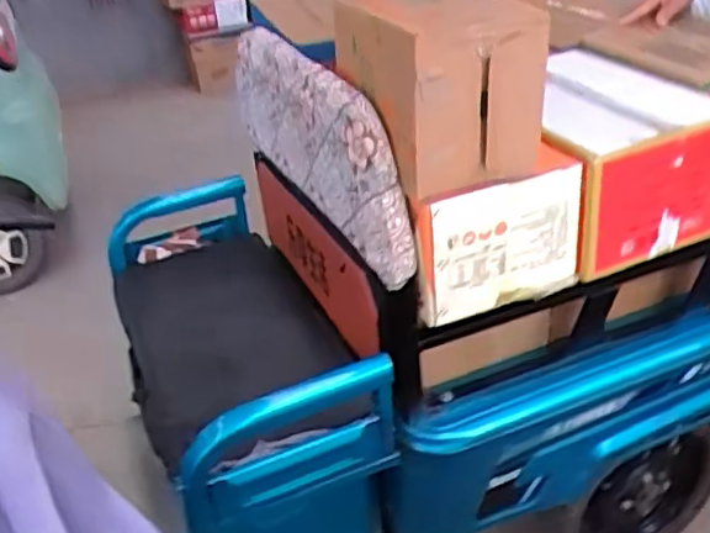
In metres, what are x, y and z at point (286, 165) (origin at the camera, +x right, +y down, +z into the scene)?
(-0.127, -0.186, 1.385)

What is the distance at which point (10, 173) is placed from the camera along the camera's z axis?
2.62 m

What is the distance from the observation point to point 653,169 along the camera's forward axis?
1109mm

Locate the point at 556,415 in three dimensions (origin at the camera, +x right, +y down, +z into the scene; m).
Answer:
(0.337, 0.248, 1.252)

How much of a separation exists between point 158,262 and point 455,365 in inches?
30.10

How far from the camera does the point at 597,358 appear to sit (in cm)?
127.8

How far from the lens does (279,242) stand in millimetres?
1558

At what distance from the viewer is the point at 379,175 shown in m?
1.03

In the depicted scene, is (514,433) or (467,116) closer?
(467,116)

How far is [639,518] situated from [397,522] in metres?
0.56

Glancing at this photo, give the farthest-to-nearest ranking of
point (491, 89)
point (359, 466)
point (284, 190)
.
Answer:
point (284, 190)
point (359, 466)
point (491, 89)

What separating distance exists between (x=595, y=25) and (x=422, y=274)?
0.67m

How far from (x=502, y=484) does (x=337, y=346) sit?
0.39 m

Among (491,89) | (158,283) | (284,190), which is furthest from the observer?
(158,283)

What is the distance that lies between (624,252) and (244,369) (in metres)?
0.74

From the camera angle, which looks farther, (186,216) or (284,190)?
(186,216)

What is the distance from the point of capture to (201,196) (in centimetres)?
167.9

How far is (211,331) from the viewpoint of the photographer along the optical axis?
1538 millimetres

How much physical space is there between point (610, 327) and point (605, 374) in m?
0.11

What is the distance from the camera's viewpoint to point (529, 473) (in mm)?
1304

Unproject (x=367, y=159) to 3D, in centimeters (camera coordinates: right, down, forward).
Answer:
(1.8, -14.5, 101.8)

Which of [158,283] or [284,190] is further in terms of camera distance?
[158,283]

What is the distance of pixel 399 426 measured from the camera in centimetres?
119.4
